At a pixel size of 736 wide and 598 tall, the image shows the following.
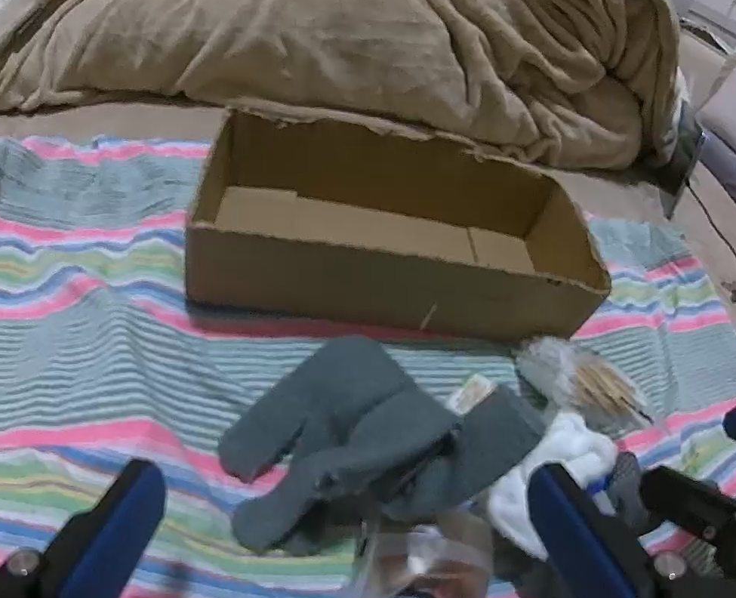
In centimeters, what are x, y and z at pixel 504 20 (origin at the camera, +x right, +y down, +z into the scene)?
(17.5, -35.3, 49.1)

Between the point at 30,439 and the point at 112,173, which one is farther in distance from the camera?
the point at 112,173

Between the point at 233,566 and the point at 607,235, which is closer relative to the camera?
the point at 233,566

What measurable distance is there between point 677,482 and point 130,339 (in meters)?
0.249

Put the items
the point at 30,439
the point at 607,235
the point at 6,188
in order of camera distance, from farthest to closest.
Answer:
the point at 607,235, the point at 6,188, the point at 30,439

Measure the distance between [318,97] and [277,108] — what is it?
0.049 metres

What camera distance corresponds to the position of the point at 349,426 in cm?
19.6

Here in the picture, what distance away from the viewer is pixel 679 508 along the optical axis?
0.430ft

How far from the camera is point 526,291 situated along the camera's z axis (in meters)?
0.262

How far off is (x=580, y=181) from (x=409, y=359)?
19.56 inches

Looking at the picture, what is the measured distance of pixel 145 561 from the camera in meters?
0.140

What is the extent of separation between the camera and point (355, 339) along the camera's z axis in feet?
0.773

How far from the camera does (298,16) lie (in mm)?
444

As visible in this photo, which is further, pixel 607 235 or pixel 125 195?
pixel 607 235

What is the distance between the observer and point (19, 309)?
23.3 cm

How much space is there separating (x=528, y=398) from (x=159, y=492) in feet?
0.768

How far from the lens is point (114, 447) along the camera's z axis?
167 mm

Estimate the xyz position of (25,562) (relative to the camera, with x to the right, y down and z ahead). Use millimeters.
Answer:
(-64, 48, 58)

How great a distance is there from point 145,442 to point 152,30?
45.4cm

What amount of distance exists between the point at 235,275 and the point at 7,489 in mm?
159

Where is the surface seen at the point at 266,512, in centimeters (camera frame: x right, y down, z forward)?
(-4.4, 9.4, 18.6)

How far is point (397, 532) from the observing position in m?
0.187

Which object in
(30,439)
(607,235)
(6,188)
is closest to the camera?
(30,439)
